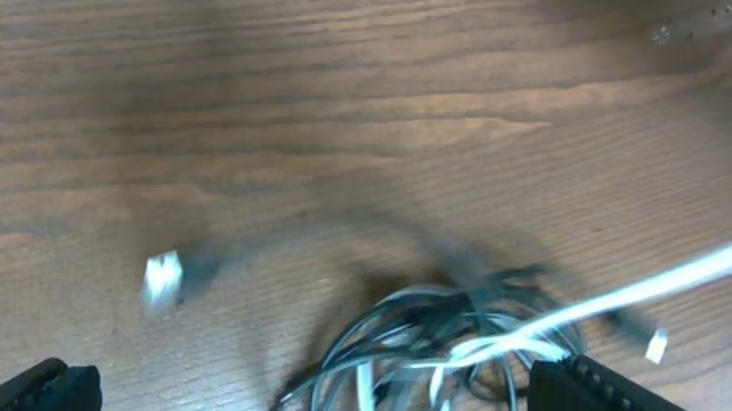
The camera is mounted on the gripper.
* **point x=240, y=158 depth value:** 25.9 cm
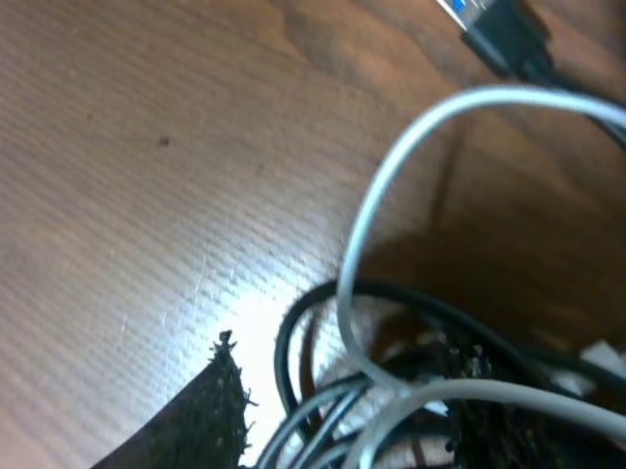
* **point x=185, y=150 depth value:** 14.6 cm
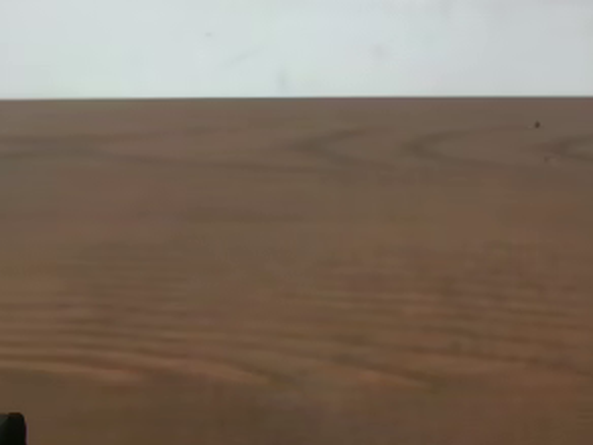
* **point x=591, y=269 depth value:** 38.3 cm
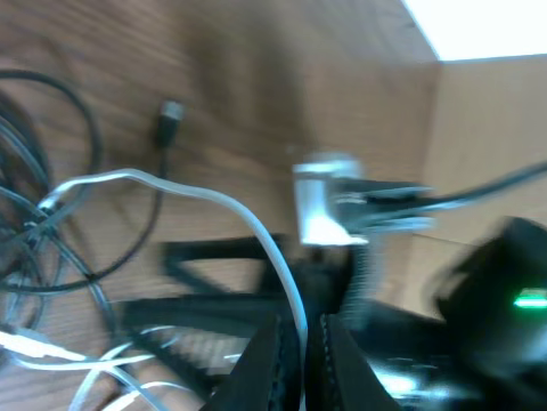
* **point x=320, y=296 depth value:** 17.6 cm
